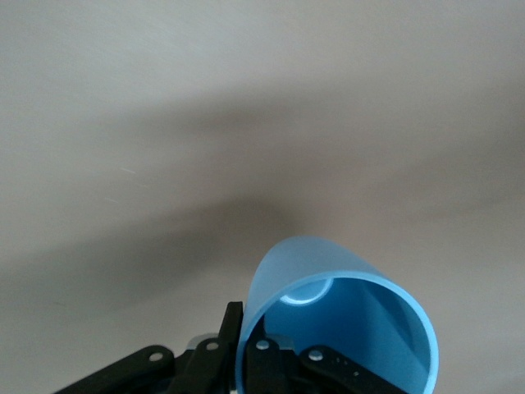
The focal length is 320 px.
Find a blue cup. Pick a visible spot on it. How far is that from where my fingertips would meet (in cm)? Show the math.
Where the fingertips would meet: at (245, 320), depth ≈ 16.4 cm
Blue cup: at (317, 295), depth ≈ 22.9 cm
Ahead = object depth − fingertip depth = 22.9 − 16.4 = 6.5 cm
Right of the fingertips ≈ 4.8 cm
Down from the fingertips ≈ 0.6 cm
Total distance = √(ahead² + right² + down²) = √(6.5² + 4.8² + 0.6²) = 8.1 cm
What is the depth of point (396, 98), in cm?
27.2
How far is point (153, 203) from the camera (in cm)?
27.2
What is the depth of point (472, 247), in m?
0.354
